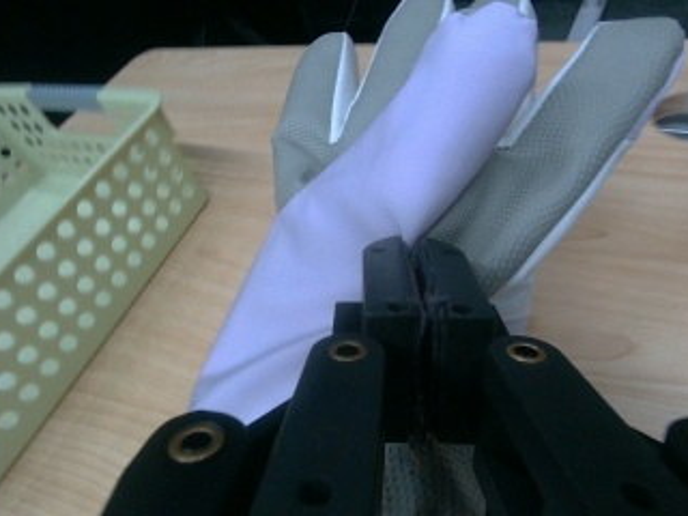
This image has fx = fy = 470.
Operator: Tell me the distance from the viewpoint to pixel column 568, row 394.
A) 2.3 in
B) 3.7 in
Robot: A) 2.3 in
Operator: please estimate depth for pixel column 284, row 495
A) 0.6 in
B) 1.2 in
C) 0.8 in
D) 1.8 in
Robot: D) 1.8 in
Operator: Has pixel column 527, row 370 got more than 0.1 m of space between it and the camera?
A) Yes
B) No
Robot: B) No
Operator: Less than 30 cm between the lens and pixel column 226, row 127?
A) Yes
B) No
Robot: B) No
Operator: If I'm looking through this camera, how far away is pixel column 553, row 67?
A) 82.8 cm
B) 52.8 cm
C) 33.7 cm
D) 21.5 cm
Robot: C) 33.7 cm
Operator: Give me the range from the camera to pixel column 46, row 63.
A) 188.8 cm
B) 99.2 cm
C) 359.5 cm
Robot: B) 99.2 cm
